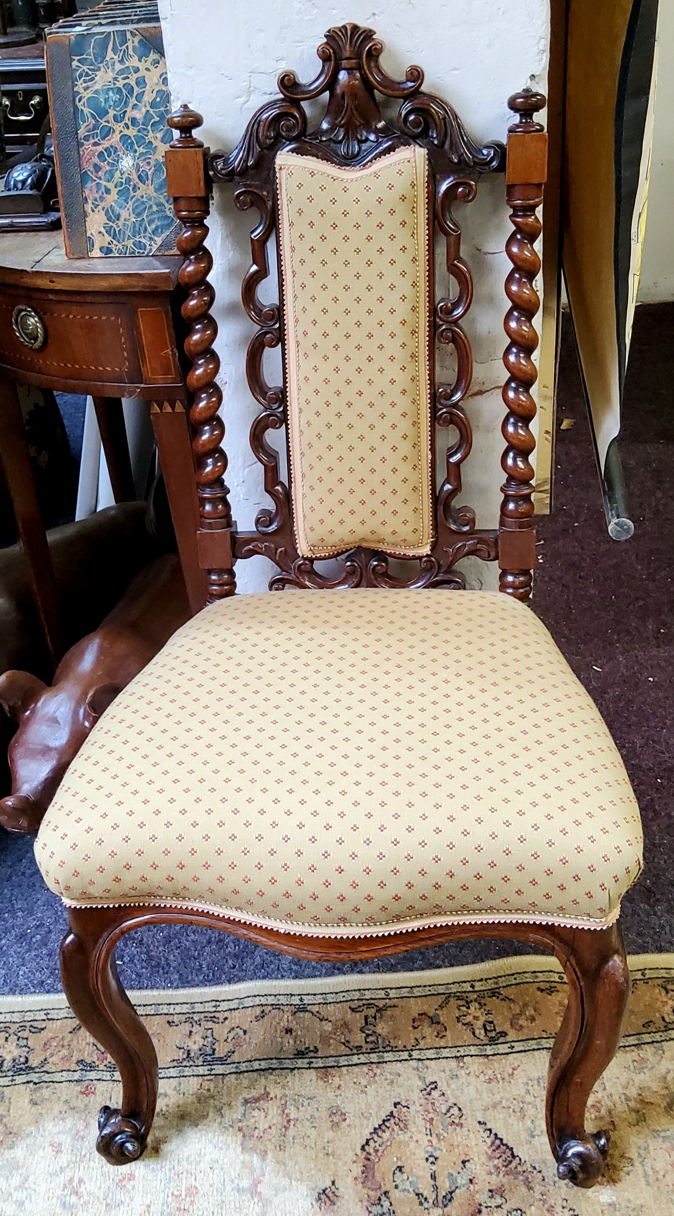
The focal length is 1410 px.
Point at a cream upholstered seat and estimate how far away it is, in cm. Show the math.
Pixel: (353, 770)
Opposite edges: (66, 775), (621, 770)
Apparent size = √((621 − 66)² + (775 − 770)²) = 555 px
Actual size ≈ 46.3 cm
Distance = focal length × actual size / apparent size = 1410 × 46.3 / 555 = 117.6 cm
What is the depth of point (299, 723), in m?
1.22
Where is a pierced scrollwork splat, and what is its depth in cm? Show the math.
Pixel: (450, 184)
Opposite edges: (348, 23), (373, 582)
Apparent size = √((373 − 348)² + (582 − 23)²) = 560 px
Actual size ≈ 54.4 cm
Distance = focal length × actual size / apparent size = 1410 × 54.4 / 560 = 137.0 cm
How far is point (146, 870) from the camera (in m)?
1.17
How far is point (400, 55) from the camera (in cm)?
138.5
